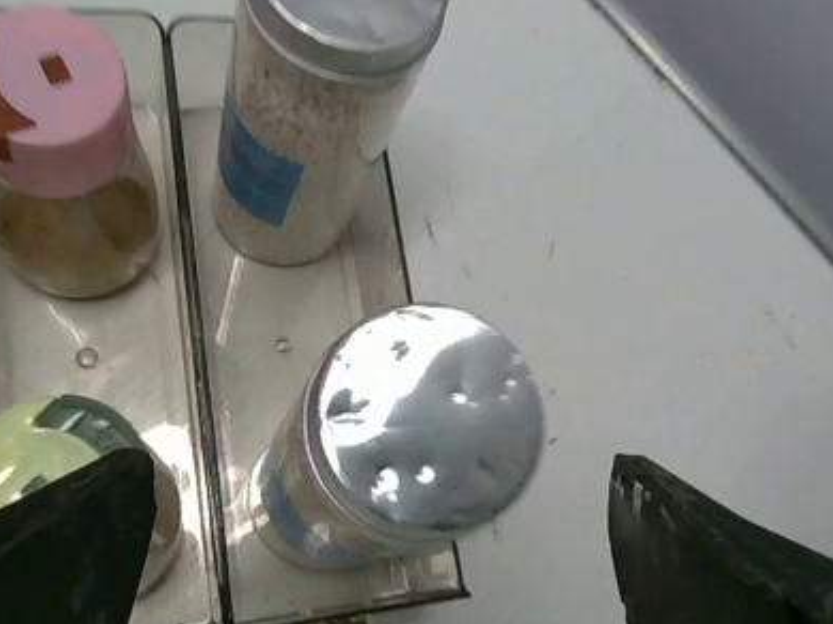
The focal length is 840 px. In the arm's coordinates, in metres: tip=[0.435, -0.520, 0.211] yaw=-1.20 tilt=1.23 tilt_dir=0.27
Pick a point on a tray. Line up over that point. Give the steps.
Tray: at (18, 342)
Going straight down, the gripper lands at: (323, 516)
Gap right in the image ≈ -0.097 m
Gap up in the image ≈ 0.084 m
Image right, in the arm's axes = (cos(yaw), sin(yaw)) = (cos(-1.20), sin(-1.20)) = (0.362, -0.932)
Image up, in the arm's axes = (-sin(yaw), cos(yaw)) = (0.932, 0.362)
Move = gap right * image right + gap up * image up = -0.097 * (0.362, -0.932) + 0.084 * (0.932, 0.362) = (0.043, 0.121) m
Target = tip + move = (0.435, -0.520) + (0.043, 0.121) = (0.478, -0.399) m
Length of the move = sqrt(0.043^2 + 0.121^2) = 0.128 m
Lined up before moving (within 0.02 m)? 0.128 >= 0.02, so no
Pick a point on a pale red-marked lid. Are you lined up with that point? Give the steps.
Pale red-marked lid: at (41, 80)
Going straight down, the gripper lands at: (323, 516)
Gap right in the image ≈ -0.083 m
Gap up in the image ≈ 0.124 m
Image right, in the arm's axes = (cos(yaw), sin(yaw)) = (cos(-1.20), sin(-1.20)) = (0.362, -0.932)
Image up, in the arm's axes = (-sin(yaw), cos(yaw)) = (0.932, 0.362)
Move = gap right * image right + gap up * image up = -0.083 * (0.362, -0.932) + 0.124 * (0.932, 0.362) = (0.086, 0.122) m
Target = tip + move = (0.435, -0.520) + (0.086, 0.122) = (0.521, -0.398) m
Length of the move = sqrt(0.086^2 + 0.122^2) = 0.149 m
Lined up (within 0.02 m)? 0.149 >= 0.02, so no
